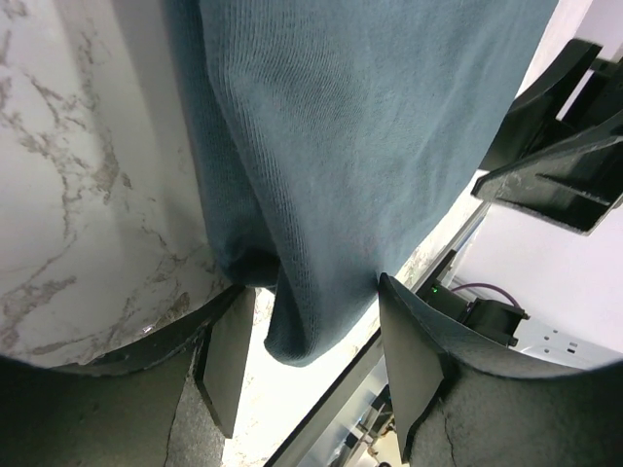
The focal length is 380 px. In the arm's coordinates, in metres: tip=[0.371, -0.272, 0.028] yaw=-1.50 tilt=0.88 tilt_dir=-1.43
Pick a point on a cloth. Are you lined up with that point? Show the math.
Cloth: pixel (345, 117)
Spot straight below the gripper: (312, 282)
Error right in the picture ≈ -0.002 m
Error up in the picture ≈ 0.076 m
Picture right, in the arm's axes = (cos(yaw), sin(yaw)) = (cos(-1.50), sin(-1.50)) = (0.071, -0.997)
Picture up, in the arm's axes = (-sin(yaw), cos(yaw)) = (0.997, 0.071)
Move = error right · picture right + error up · picture up = -0.002 · (0.071, -0.997) + 0.076 · (0.997, 0.071) = (0.076, 0.007) m
Target = tip + move = (0.371, -0.272) + (0.076, 0.007) = (0.447, -0.265) m
Distance to move = √(0.076² + 0.007²) = 0.076 m
Lined up (within 0.02 m)? 0.076 ≥ 0.02, so no
